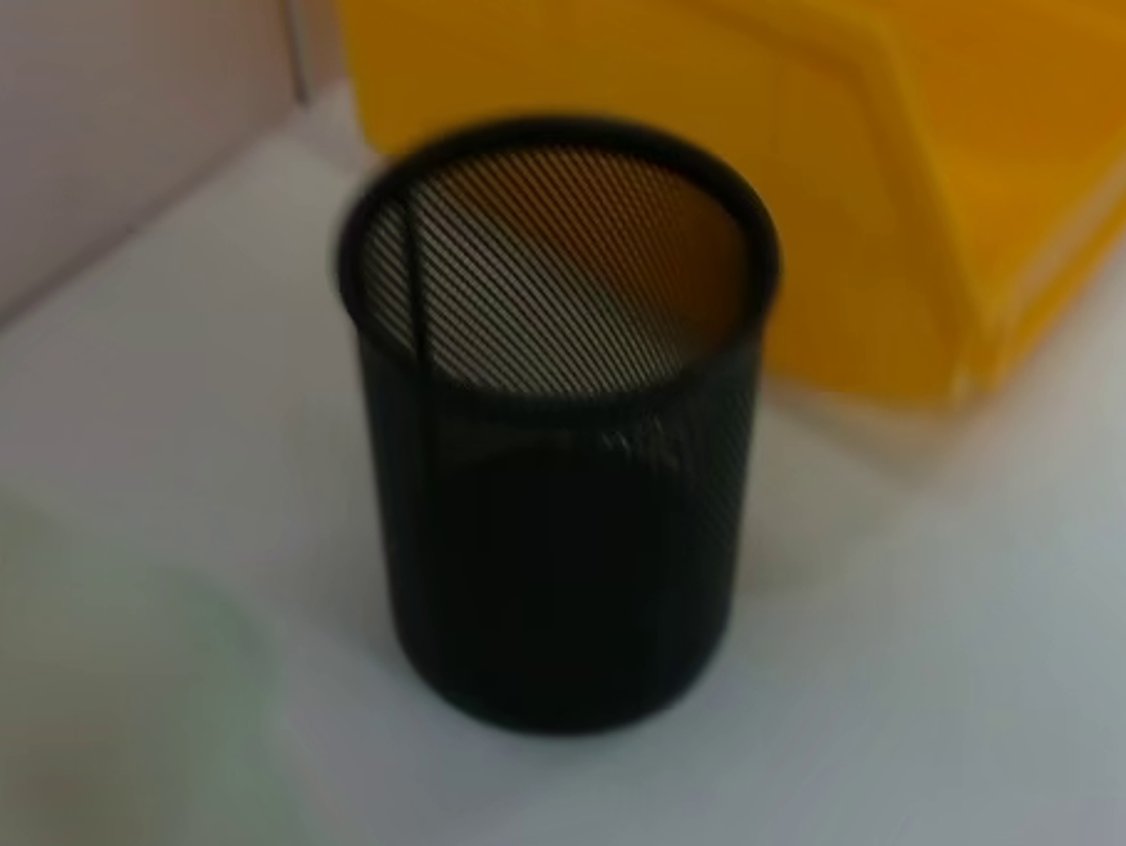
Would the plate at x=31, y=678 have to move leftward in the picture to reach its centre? no
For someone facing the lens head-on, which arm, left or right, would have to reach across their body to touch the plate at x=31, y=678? left
